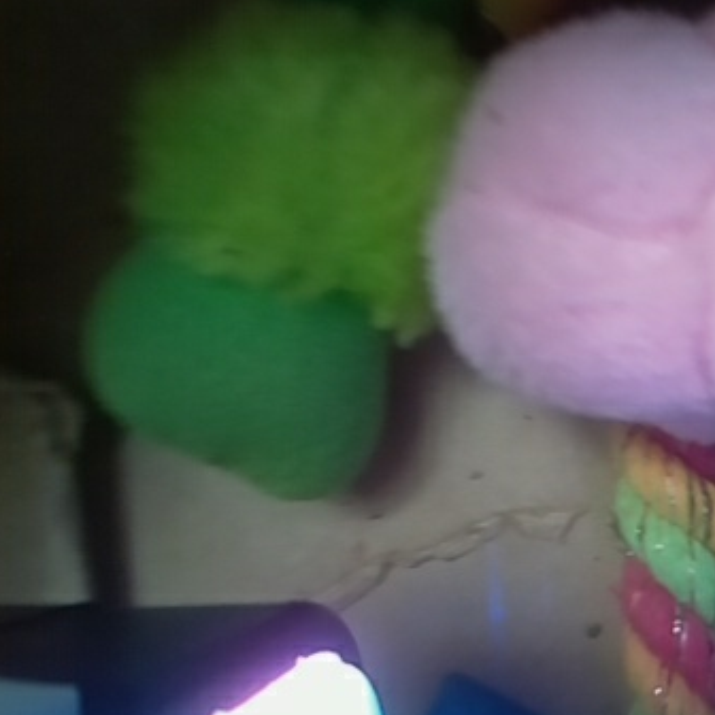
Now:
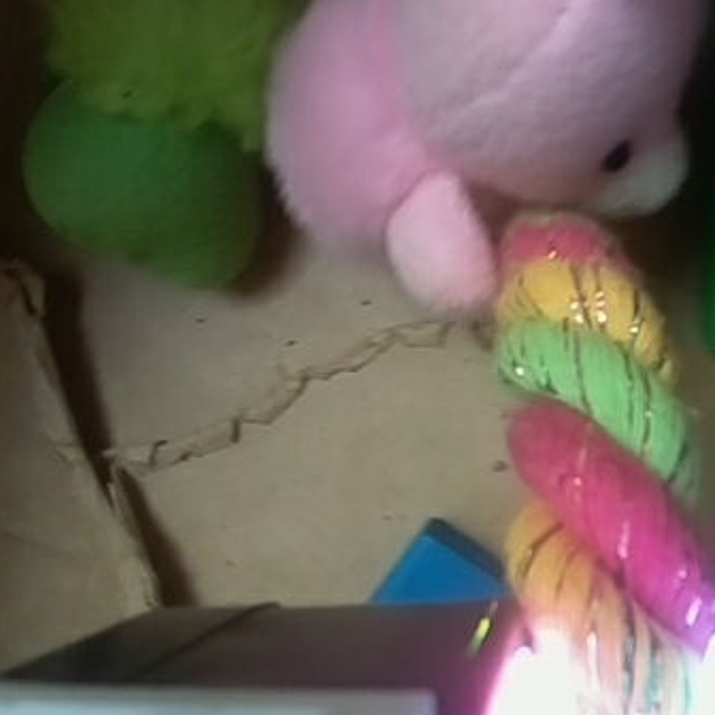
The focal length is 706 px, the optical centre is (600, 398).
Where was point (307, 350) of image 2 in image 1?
[397, 529]
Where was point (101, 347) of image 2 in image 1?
[142, 496]
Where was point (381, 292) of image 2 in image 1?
[498, 467]
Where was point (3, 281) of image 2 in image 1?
[30, 406]
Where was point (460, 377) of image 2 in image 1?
[586, 585]
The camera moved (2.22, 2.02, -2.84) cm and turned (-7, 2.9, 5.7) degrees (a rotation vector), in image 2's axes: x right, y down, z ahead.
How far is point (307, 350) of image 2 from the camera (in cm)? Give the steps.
In image 1: (397, 529)
Lens distortion: small
With the camera's turn undone = (397, 529) rotated by (7, -2.9, -5.7) degrees = (371, 464)
Shift in y = 464 − 350 = 114 px
Pixels from centre = 464 − 398 = 66 px
Depth = (focal length × move down − pixels from centre × move ahead) ÷ shift = (706 × 2.02 − 66 × (-2.84)) ÷ 114 = (1426.12 − (-187.44)) ÷ 114 = 1613.56 ÷ 114 = 14.2 cm
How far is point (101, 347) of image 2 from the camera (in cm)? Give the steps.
In image 1: (142, 496)
Lens distortion: too large to triangulate
Depth ≈ 13.6 cm
